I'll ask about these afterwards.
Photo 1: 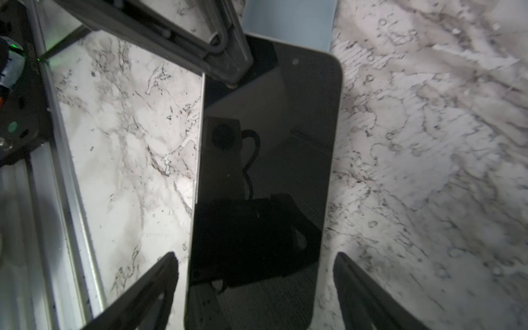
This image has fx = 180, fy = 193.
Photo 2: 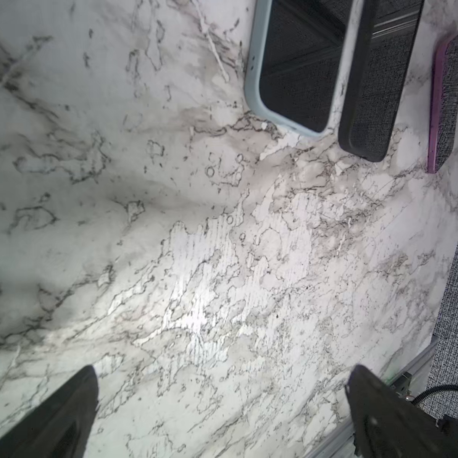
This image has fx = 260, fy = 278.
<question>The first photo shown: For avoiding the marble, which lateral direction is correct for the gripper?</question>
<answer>left</answer>
